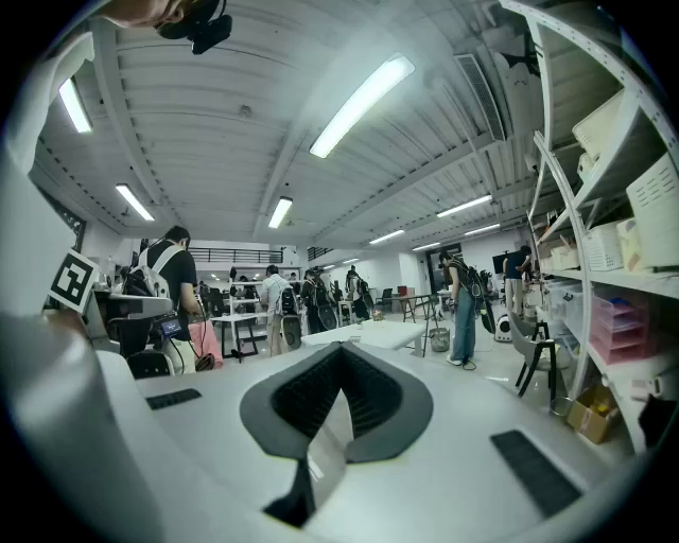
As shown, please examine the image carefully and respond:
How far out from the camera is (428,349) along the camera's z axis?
233.7 cm

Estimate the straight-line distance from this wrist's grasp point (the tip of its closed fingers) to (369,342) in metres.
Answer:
0.947

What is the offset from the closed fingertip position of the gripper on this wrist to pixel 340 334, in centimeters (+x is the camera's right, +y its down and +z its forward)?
(-0.9, 46.4, 106.5)

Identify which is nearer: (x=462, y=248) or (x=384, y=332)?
(x=384, y=332)

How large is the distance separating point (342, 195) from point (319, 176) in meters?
0.721

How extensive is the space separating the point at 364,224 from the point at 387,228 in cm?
94.4

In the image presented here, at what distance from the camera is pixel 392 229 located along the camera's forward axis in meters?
5.082

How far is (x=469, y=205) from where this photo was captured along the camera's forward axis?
8.483 ft

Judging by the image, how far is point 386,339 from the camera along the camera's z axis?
0.947 meters

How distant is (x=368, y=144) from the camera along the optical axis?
179.0 centimetres

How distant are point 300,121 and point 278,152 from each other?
28.21 inches

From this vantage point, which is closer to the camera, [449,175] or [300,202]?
[449,175]

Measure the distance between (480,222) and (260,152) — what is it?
20.077 feet

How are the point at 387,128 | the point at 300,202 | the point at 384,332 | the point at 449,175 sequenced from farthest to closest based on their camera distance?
the point at 300,202, the point at 449,175, the point at 387,128, the point at 384,332

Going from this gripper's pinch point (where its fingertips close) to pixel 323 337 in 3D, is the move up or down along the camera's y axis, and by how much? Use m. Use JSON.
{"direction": "down", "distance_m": 0.470}

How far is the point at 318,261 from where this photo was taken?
6.264 meters

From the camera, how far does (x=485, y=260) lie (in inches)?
178.92

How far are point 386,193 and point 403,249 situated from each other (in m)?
3.088

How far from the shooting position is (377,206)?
10.253 feet

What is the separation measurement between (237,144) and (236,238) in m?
3.305

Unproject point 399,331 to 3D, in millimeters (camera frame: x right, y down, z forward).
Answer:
(416, 468, 1083)

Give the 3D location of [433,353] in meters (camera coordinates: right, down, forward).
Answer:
(1.442, 1.370, 2.157)

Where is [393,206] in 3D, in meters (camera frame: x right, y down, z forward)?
(1.202, -1.437, 3.559)

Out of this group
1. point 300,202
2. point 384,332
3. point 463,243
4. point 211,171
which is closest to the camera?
point 384,332

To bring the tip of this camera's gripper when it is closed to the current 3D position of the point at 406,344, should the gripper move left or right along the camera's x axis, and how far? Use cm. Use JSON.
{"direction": "right", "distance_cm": 44.5}

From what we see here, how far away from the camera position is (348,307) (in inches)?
180.72

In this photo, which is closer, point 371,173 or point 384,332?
point 384,332
